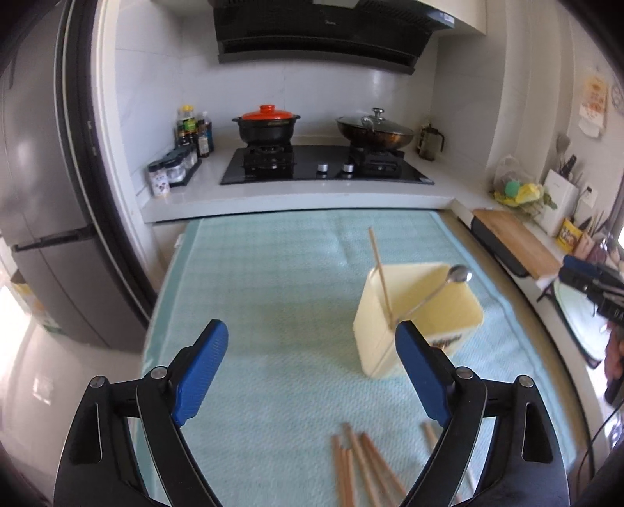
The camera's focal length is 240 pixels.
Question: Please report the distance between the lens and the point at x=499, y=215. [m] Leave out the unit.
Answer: 0.610

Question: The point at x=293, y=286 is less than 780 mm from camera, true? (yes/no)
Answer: Yes.

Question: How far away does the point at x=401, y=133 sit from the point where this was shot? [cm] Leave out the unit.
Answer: 73.4

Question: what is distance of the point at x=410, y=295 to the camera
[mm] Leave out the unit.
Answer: 368

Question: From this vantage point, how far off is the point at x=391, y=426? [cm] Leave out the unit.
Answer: 26.7

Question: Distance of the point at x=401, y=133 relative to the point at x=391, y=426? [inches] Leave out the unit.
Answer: 33.6

